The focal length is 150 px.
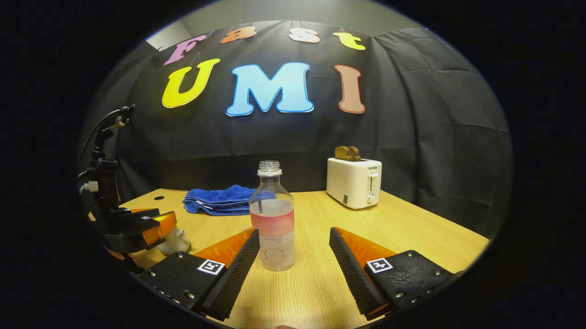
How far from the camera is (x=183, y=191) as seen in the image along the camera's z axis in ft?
1.907

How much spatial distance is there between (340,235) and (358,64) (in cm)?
89.6

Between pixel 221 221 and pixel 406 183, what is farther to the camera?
pixel 406 183

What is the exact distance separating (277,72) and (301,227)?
0.688 m

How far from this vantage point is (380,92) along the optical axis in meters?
0.572

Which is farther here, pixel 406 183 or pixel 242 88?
pixel 406 183

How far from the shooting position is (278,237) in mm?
163

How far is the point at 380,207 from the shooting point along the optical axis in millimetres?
392

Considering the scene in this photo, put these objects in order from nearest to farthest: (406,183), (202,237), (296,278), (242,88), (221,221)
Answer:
(296,278) < (202,237) < (221,221) < (242,88) < (406,183)

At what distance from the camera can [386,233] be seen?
25.2 cm

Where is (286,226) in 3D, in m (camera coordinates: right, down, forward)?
(-0.009, 0.081, 0.166)

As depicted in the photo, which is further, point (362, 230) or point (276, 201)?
point (362, 230)

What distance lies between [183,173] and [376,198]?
2.647 feet

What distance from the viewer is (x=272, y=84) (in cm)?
53.6

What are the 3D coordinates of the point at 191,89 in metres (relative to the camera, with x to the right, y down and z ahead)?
(-0.516, -0.449, 0.494)

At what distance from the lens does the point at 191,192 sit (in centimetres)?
44.6

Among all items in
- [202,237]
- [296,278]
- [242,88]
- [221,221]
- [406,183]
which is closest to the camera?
[296,278]

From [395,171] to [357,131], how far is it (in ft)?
0.998

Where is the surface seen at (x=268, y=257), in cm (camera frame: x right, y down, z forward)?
(-3.6, 14.5, 17.1)

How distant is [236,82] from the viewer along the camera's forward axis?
52.0 cm

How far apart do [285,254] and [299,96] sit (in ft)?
2.017

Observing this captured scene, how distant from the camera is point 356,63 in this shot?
55.0 centimetres

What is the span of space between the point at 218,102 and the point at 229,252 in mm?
663
